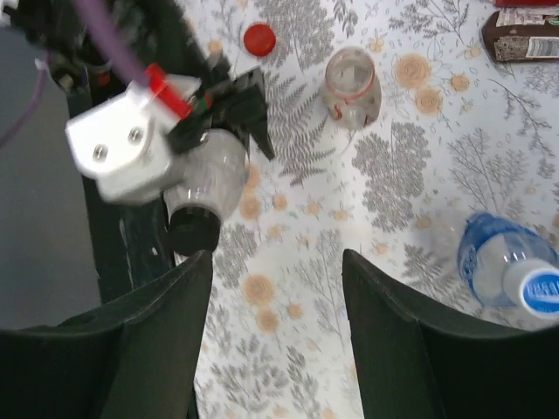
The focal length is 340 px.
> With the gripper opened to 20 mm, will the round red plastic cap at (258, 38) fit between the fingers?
no
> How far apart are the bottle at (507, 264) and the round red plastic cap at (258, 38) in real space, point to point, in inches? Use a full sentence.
The 3D distance between the bottle at (507, 264) and the round red plastic cap at (258, 38) comes to 14.4 in.
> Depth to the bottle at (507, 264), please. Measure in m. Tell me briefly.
The bottle at (507, 264) sits 0.223 m from the camera.
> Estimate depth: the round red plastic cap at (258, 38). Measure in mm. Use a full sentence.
The round red plastic cap at (258, 38) has a depth from the camera of 425 mm.
